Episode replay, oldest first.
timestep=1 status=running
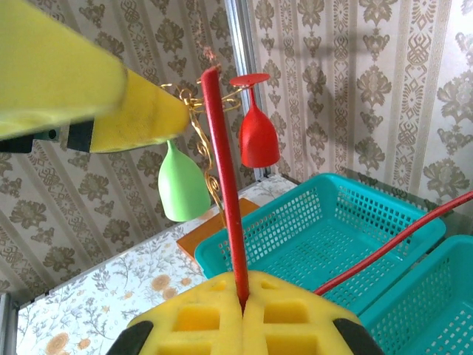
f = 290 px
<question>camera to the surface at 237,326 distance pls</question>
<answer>2.4 inches</answer>
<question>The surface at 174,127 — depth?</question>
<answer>6.4 inches</answer>
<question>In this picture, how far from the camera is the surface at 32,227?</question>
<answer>24.9 inches</answer>
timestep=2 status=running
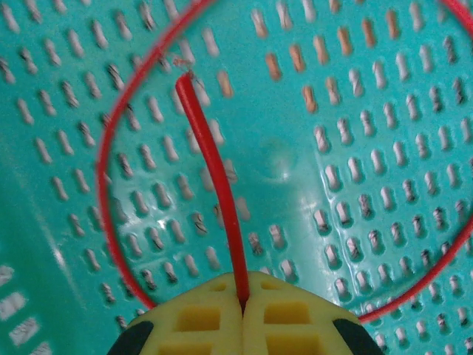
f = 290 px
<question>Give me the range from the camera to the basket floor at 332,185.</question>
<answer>4.3 inches</answer>
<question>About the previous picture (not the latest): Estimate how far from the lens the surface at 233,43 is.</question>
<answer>28.8 inches</answer>
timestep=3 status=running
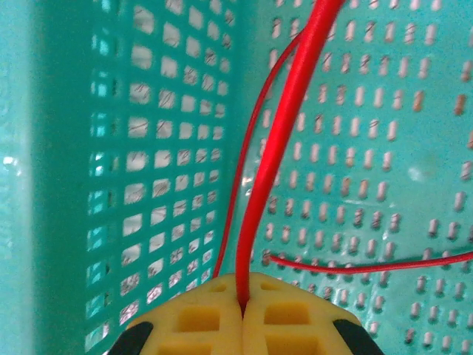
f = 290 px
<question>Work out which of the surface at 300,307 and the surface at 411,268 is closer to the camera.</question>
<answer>the surface at 300,307</answer>
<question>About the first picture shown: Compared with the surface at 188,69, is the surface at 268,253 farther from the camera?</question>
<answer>no</answer>
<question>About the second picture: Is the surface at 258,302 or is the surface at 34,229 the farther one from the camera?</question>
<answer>the surface at 34,229</answer>
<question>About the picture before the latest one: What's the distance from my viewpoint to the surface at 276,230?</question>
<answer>4.4 inches</answer>
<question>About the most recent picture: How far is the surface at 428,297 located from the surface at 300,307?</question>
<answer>4.6 inches</answer>
